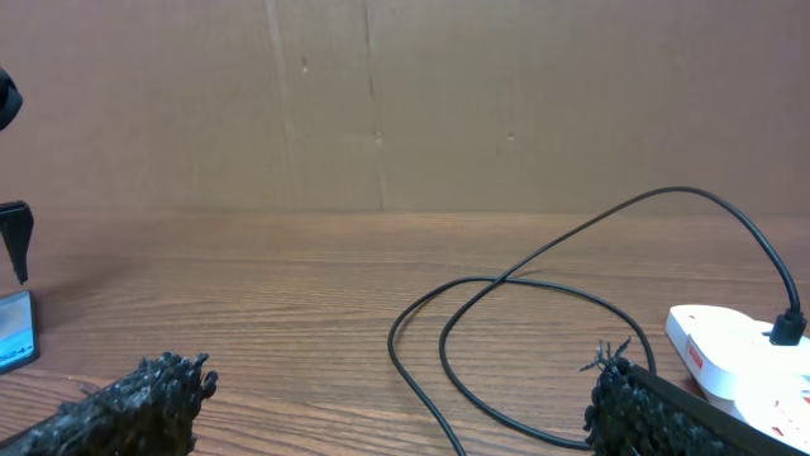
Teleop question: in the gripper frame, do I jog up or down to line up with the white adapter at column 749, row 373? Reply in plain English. It's down.
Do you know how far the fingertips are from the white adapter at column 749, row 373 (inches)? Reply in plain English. 11 inches.
